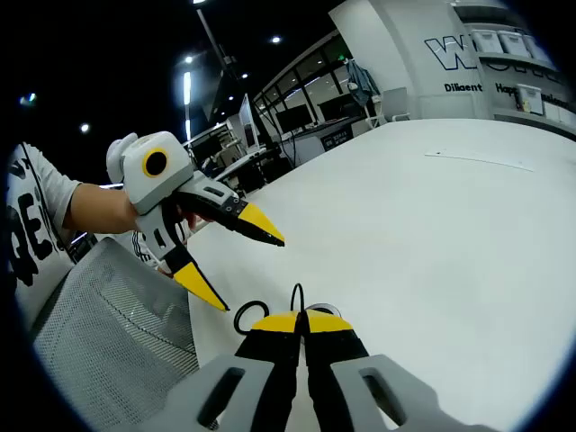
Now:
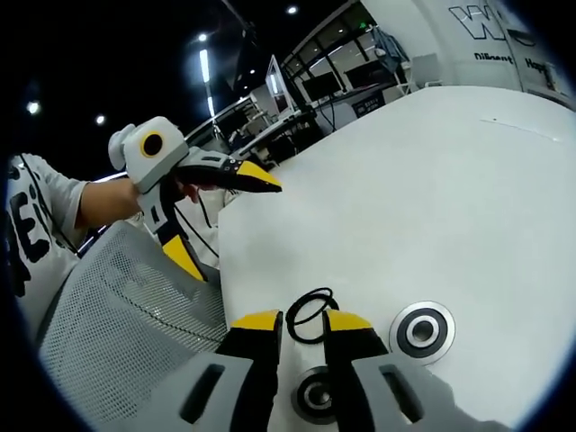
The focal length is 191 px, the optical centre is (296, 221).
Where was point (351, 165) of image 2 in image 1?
[298, 202]
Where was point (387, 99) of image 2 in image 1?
[355, 132]
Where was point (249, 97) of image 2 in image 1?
[225, 124]
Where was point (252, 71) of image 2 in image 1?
[230, 98]
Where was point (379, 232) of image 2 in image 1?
[305, 257]
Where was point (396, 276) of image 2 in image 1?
[310, 288]
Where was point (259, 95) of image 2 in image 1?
[235, 123]
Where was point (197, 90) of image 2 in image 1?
[177, 112]
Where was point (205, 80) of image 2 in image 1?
[185, 103]
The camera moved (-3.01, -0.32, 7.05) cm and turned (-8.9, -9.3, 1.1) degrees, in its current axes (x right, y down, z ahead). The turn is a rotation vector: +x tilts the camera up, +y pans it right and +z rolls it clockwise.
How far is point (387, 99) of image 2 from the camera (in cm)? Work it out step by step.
Same point in image 1: (355, 132)
Lens distortion: too large to triangulate
Depth by eye ≈ 171.0 cm
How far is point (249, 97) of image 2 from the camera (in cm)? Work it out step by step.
Same point in image 1: (225, 124)
Lens distortion: too large to triangulate
Depth by eye ≈ 392.8 cm
